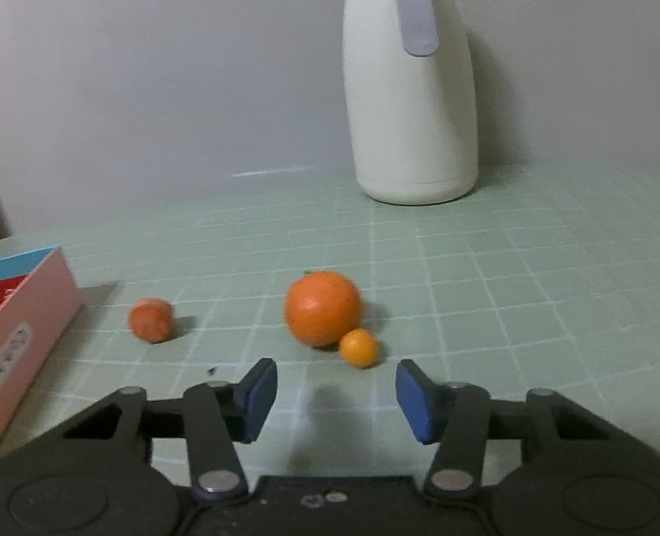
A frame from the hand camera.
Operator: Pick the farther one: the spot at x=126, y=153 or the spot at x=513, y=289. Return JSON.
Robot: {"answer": "spot at x=126, y=153"}
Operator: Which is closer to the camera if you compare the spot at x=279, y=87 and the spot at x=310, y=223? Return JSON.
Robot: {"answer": "spot at x=310, y=223"}
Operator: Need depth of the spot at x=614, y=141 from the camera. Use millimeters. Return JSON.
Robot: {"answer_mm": 418}
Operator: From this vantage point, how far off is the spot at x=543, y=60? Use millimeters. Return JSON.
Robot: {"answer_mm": 388}
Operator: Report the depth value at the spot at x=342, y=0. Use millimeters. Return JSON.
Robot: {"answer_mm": 392}
